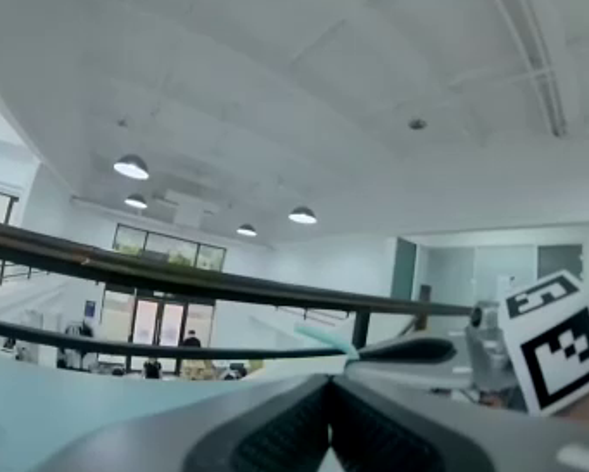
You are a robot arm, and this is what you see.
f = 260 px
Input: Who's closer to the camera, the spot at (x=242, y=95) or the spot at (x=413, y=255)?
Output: the spot at (x=242, y=95)
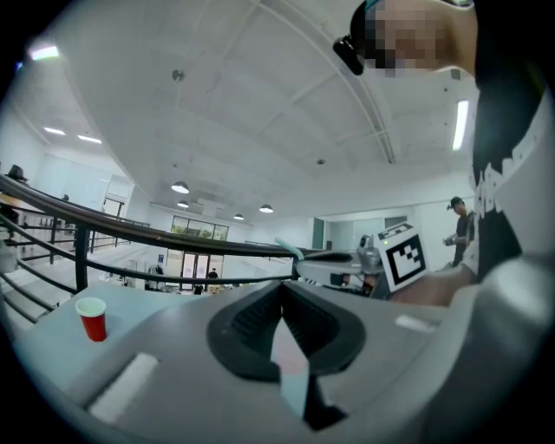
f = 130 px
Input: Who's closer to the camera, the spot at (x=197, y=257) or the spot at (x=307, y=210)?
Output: the spot at (x=307, y=210)
